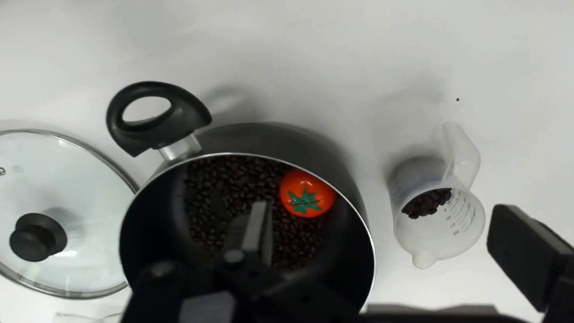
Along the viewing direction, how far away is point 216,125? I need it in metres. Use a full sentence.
The depth of point 216,125 is 0.442 metres.

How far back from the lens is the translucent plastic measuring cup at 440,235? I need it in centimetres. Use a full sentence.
The translucent plastic measuring cup at 440,235 is at a depth of 47.5 centimetres.

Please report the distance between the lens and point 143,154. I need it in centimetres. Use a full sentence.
The camera sees point 143,154 at a depth of 46.6 centimetres.

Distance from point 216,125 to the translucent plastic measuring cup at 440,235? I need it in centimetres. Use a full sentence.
The translucent plastic measuring cup at 440,235 and point 216,125 sit about 29.5 centimetres from each other.

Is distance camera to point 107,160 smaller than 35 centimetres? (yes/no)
No

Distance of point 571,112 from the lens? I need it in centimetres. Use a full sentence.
The camera sees point 571,112 at a depth of 39.6 centimetres.

